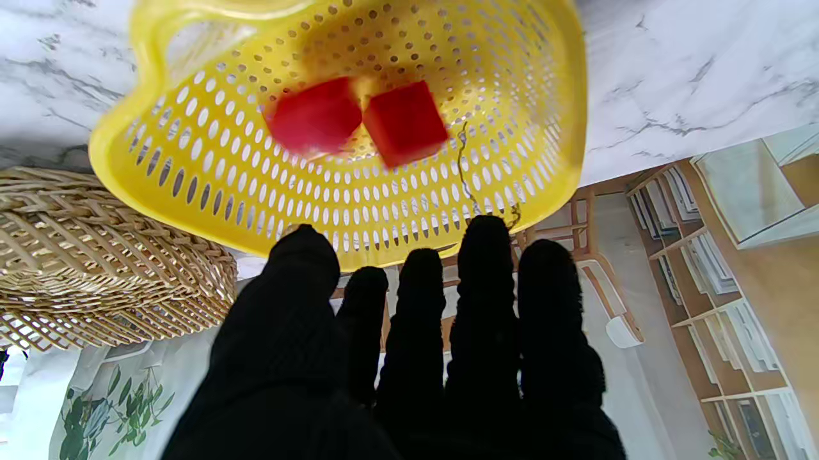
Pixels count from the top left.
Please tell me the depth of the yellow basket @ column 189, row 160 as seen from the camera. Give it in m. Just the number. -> 0.152
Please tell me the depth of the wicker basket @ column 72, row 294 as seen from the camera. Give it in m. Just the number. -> 0.373
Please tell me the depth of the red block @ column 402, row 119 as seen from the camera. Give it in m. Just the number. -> 0.169
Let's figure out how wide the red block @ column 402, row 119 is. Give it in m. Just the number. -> 0.035
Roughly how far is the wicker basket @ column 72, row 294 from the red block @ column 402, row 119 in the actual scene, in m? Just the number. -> 0.427
